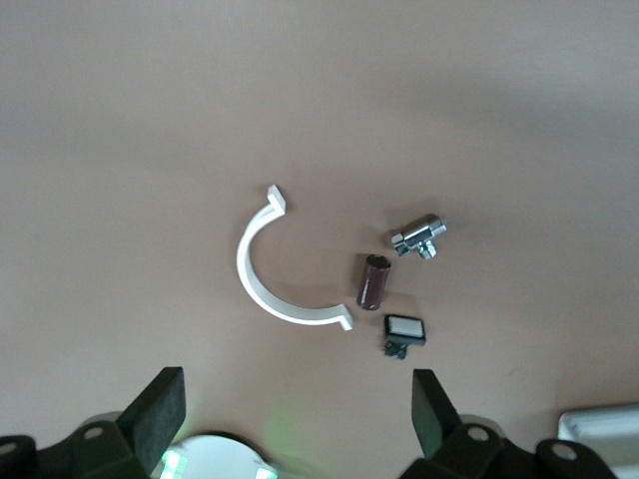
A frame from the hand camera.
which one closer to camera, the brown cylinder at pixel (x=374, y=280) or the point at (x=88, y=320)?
The brown cylinder at pixel (x=374, y=280)
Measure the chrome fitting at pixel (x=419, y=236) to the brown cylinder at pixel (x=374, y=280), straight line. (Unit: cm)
7.2 cm
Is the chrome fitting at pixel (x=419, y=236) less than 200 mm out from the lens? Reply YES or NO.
NO
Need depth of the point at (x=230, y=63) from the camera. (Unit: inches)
14.2 in
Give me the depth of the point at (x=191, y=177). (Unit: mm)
418 mm
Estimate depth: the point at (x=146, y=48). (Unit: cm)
35.9 cm
